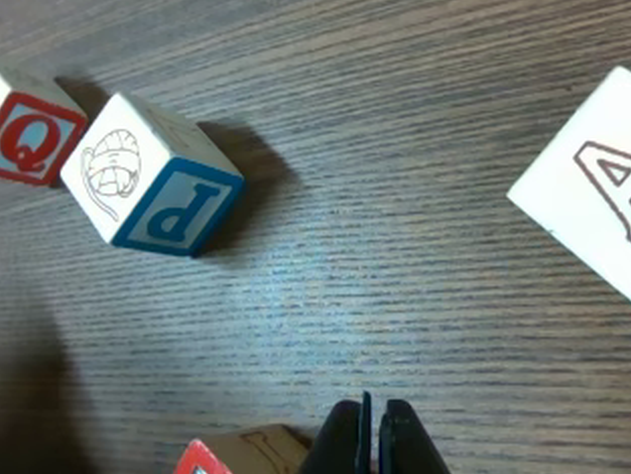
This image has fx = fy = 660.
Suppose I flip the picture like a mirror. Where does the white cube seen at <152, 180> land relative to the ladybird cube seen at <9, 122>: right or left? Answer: Left.
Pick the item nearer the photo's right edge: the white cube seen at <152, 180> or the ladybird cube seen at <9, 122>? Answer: The white cube.
